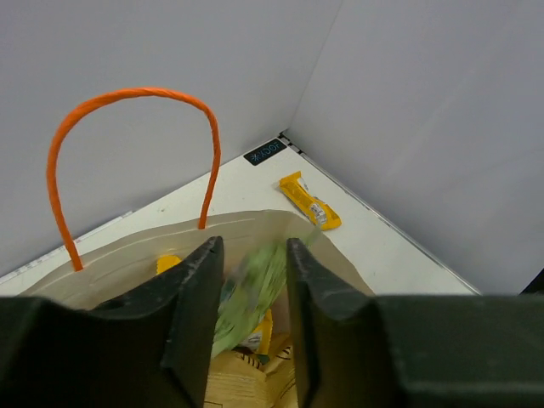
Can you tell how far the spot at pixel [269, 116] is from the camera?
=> It's roughly 0.661 m from the lens.
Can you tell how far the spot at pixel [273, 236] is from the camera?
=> It's roughly 0.245 m from the lens.
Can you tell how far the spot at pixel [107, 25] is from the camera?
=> It's roughly 0.302 m from the lens.
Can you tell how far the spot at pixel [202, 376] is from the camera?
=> It's roughly 0.112 m from the lens.
